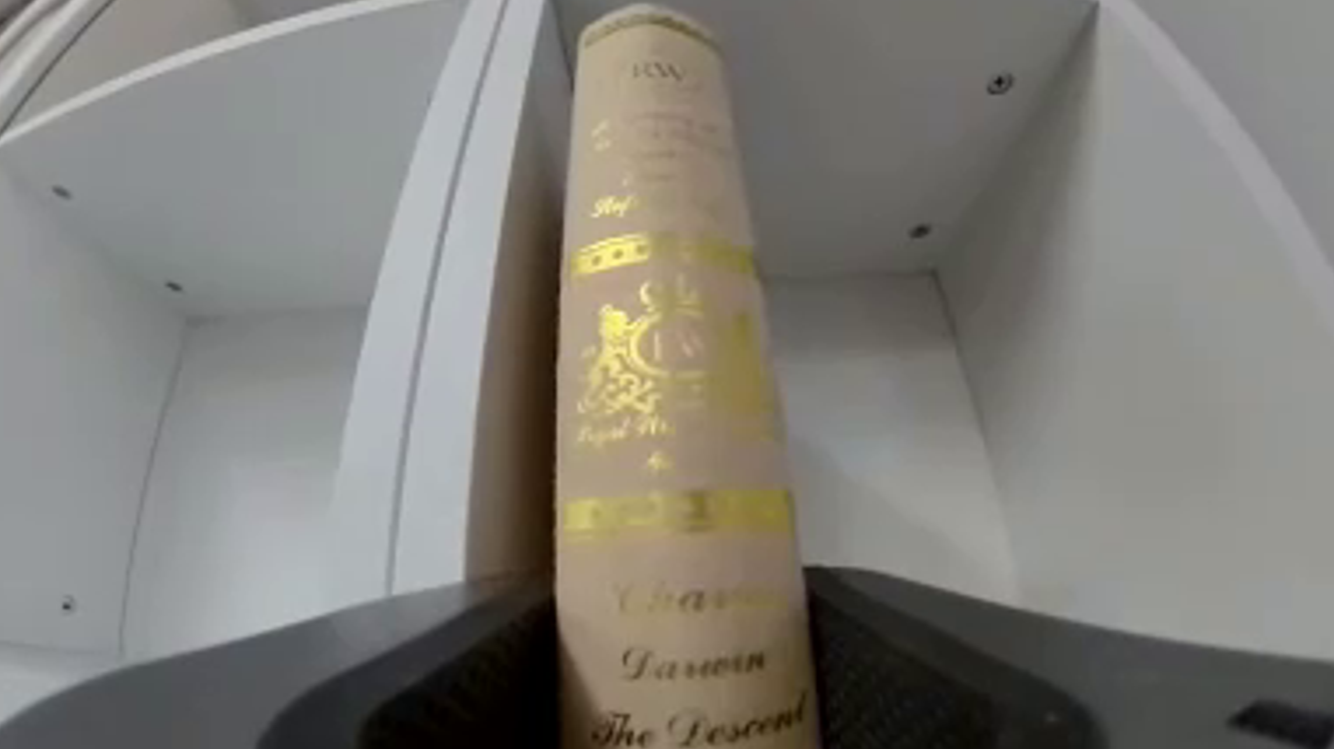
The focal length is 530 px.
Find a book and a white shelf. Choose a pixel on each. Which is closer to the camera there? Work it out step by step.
Book: pixel (667, 421), depth ≈ 9.4 cm
White shelf: pixel (1027, 316), depth ≈ 30.0 cm
Compare the depths: 9.4 < 30.0
Closer to the camera: book
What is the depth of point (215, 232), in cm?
31.7
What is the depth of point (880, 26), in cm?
23.1
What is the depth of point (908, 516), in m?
0.325
